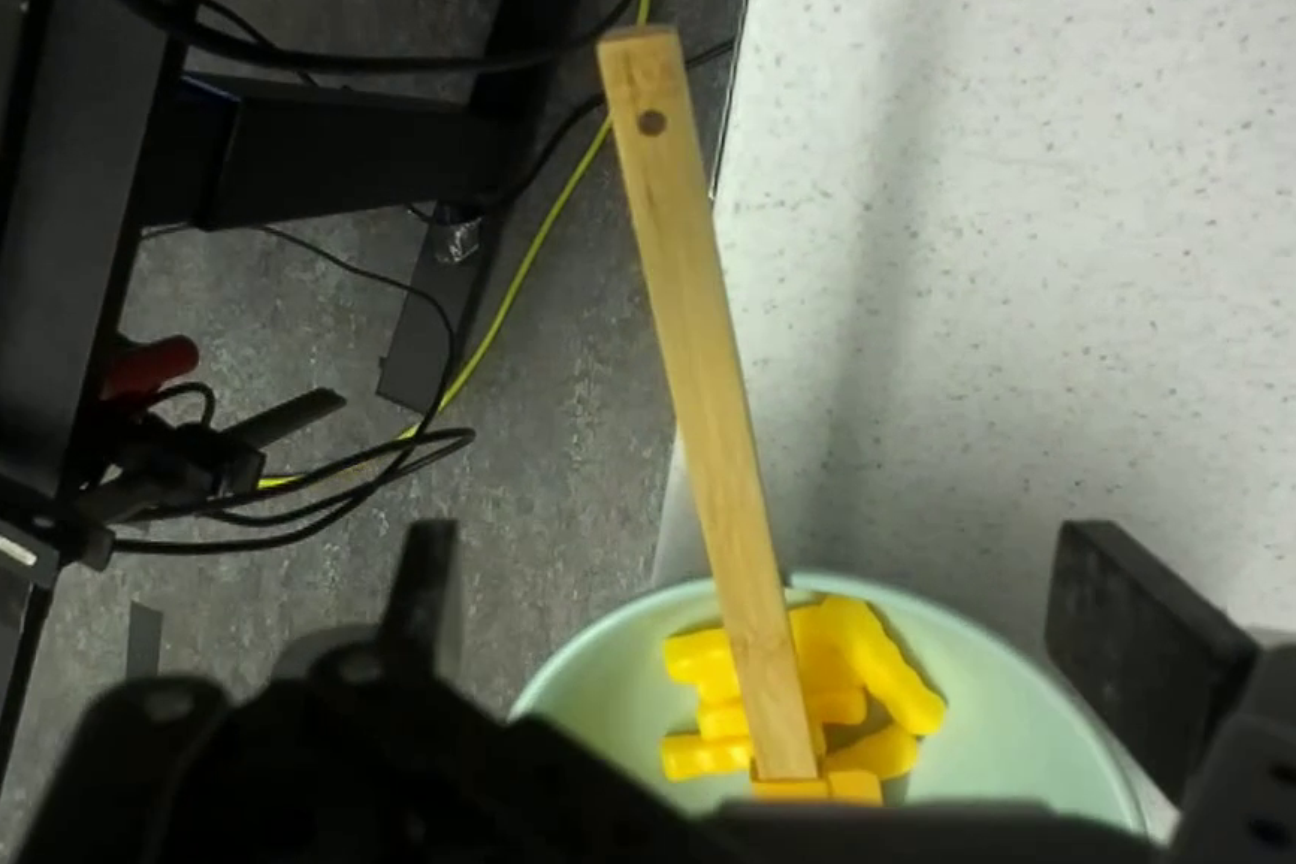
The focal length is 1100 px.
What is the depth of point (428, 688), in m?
0.112
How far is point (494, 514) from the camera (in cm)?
127.5
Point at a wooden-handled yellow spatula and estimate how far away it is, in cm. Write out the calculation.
Pixel: (715, 420)
Edges: (674, 414), (746, 399)
Apparent span = sqrt((746 - 674)^2 + (414 - 399)^2) = 74 px
Real span: about 1.6 cm
Depth = focal length * real span / apparent span = 1100 * 1.6 / 74 = 23.8 cm
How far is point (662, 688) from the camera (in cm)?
33.4
